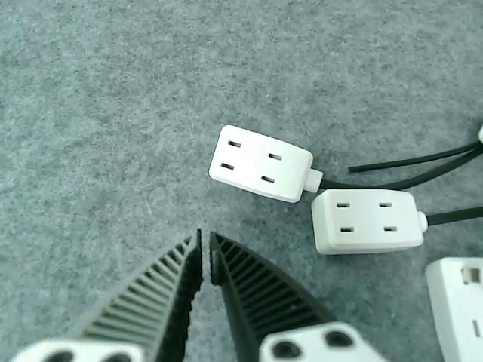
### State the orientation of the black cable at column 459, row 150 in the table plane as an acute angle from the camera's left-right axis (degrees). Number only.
12

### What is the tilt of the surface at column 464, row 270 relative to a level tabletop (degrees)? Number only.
8

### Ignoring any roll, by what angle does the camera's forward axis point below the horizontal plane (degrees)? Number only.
67

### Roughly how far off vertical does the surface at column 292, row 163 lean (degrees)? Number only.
70

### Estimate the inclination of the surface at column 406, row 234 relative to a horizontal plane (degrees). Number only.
12

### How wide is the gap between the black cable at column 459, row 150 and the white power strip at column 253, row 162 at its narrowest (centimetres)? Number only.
2.4

